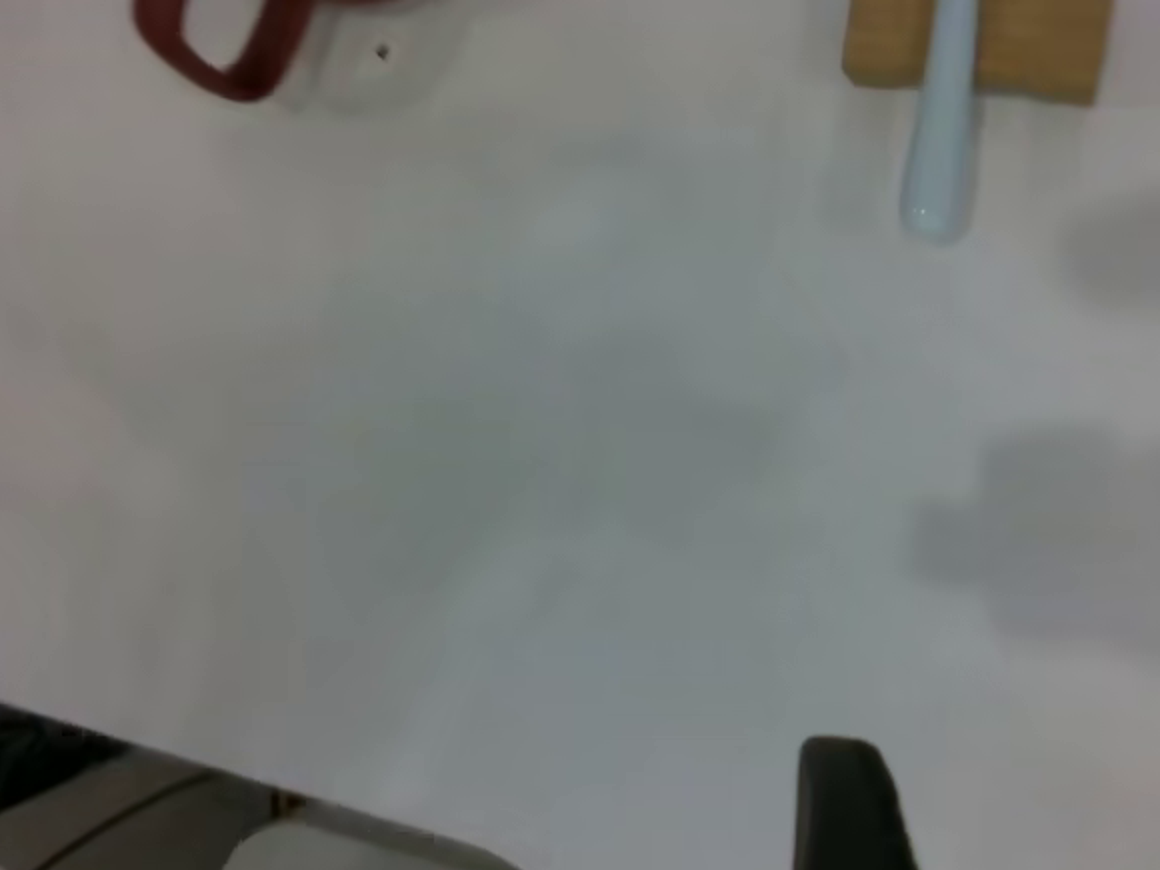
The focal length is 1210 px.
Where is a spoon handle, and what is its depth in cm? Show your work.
Location: (945, 141)
Edges: (916, 116), (976, 124)
Size in pixels = sqrt((976 - 916)^2 + (124 - 116)^2) = 61 px
Physical size: about 1.6 cm
Distance from the camera = focal length * physical size / size in pixels = 1210 * 1.6 / 61 = 31.7 cm
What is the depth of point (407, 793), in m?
0.411
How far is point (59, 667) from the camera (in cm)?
45.0
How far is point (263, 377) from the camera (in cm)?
41.6
